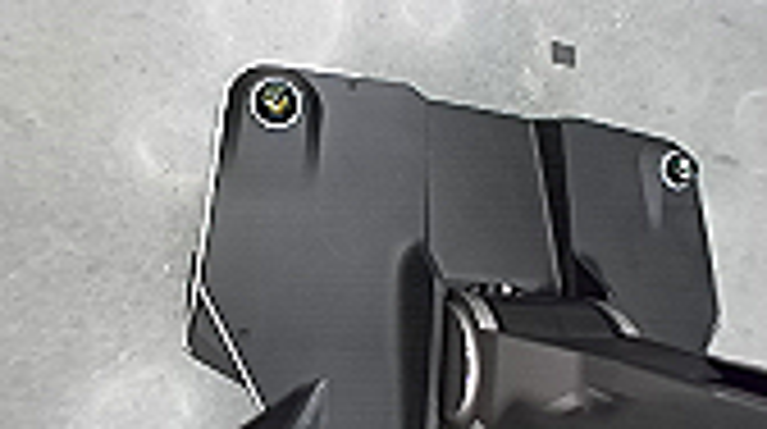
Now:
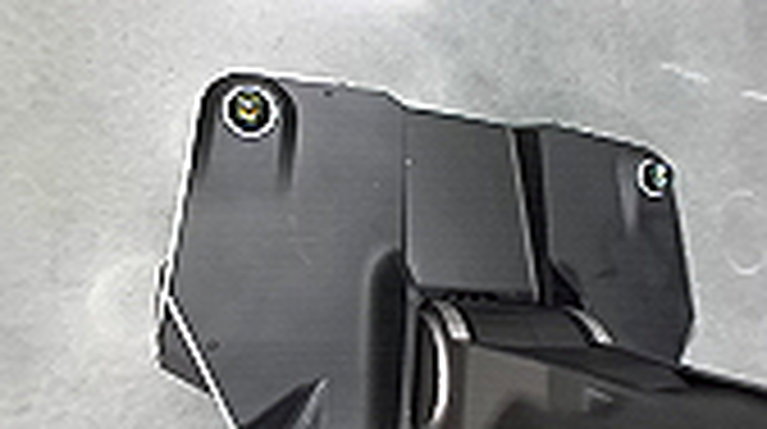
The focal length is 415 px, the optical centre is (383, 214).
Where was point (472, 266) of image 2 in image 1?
[495, 258]
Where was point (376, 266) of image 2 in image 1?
[403, 257]
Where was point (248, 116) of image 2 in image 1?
[275, 107]
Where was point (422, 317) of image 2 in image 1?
[449, 307]
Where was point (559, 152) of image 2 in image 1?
[581, 145]
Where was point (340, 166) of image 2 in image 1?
[365, 157]
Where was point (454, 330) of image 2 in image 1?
[481, 321]
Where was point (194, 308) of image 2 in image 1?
[225, 296]
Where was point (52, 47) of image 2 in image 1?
[77, 44]
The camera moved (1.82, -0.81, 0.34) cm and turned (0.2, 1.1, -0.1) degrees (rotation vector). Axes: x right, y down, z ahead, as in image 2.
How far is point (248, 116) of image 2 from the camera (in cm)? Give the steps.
Match in image 1: (275, 107)
Lens distortion: small
With the camera's turn undone = (275, 107) rotated by (-0.2, -1.1, 0.1) degrees = (267, 108)
Shift in x = 267 − 248 = 19 px
Pixels from centre = 267 − 383 = -116 px
Depth = (focal length × move right − pixels from centre × move ahead) ÷ shift = (415 × 1.82 − (-116) × 0.34) ÷ 19 = (755.3 − (-39.44)) ÷ 19 = 794.74 ÷ 19 = 41.8 cm
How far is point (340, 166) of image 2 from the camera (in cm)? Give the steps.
Match in image 1: (365, 157)
Lens distortion: small
With the camera's turn undone = (365, 157) rotated by (-0.2, -1.1, 0.1) degrees = (357, 158)
Shift in x = 357 − 340 = 17 px
Pixels from centre = 357 − 383 = -26 px
Depth = (focal length × move right − pixels from centre × move ahead) ÷ shift = (415 × 1.82 − (-26) × 0.34) ÷ 17 = (755.3 − (-8.84)) ÷ 17 = 764.14 ÷ 17 = 44.9 cm
